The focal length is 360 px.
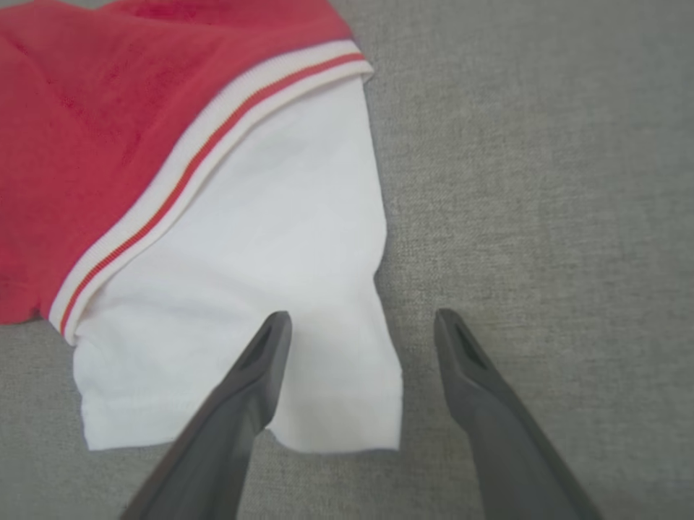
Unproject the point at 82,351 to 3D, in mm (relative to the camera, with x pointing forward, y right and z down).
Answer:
(150, -112, 39)

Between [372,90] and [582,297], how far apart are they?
0.102m

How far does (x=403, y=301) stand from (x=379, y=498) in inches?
2.53

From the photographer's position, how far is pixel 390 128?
131mm

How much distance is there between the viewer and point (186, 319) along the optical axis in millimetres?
140

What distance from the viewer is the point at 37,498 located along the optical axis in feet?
0.489

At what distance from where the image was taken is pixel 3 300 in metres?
0.173

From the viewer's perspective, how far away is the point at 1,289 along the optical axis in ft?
0.560

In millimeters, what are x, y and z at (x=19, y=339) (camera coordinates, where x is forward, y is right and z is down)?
(172, -160, 39)

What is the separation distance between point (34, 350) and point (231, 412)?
157 mm

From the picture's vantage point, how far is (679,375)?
0.085 metres

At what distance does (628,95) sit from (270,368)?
0.131 meters

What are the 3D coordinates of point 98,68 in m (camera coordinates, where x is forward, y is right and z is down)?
(0.163, -0.109, -0.084)

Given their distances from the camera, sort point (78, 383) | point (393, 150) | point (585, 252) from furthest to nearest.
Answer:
1. point (78, 383)
2. point (393, 150)
3. point (585, 252)

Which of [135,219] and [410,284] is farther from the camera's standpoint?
[135,219]

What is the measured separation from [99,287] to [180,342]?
4.5 cm

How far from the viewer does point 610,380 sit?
9.2 cm

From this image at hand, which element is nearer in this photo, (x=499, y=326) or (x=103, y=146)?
(x=499, y=326)

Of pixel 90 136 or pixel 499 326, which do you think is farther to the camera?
pixel 90 136

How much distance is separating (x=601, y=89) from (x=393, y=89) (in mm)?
67

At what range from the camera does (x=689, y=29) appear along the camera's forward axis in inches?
4.21

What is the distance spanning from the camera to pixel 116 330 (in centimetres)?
14.6

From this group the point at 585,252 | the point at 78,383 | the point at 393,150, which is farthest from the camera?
the point at 78,383
